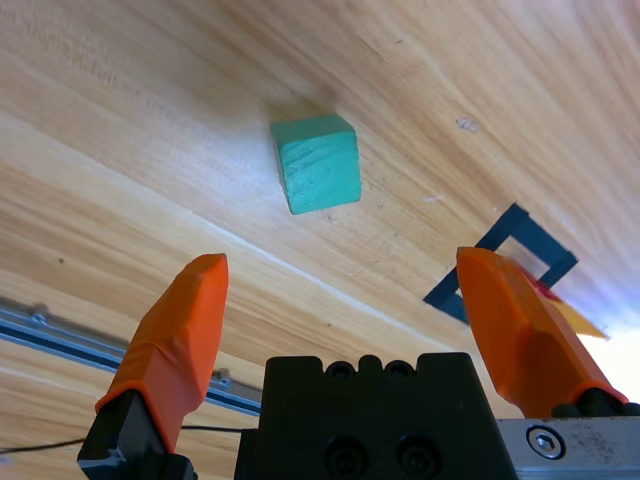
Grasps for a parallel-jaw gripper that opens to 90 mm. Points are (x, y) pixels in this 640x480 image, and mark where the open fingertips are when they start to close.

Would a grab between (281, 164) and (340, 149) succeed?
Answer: No

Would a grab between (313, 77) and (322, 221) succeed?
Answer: Yes

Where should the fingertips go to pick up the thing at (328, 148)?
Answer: [[258, 167], [362, 146]]

